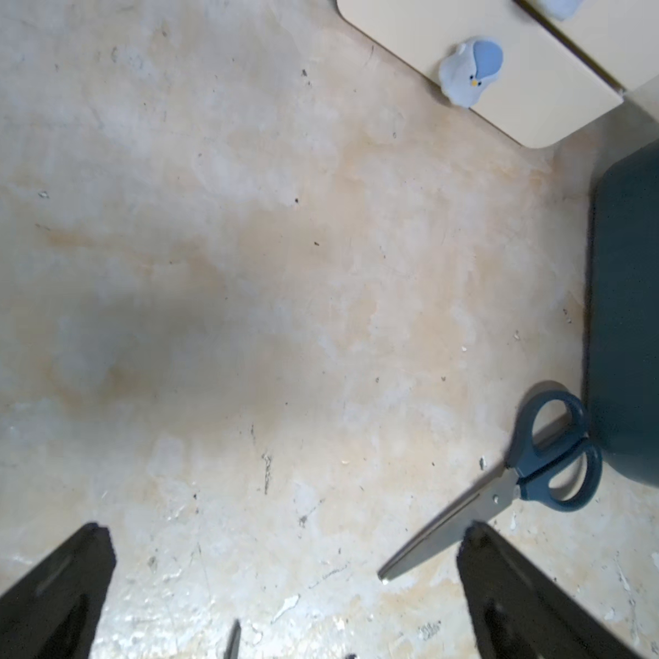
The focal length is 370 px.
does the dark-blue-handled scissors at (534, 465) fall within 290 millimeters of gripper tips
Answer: yes
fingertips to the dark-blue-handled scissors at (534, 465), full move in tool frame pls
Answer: 139 millimeters right, then 72 millimeters down, then 94 millimeters forward
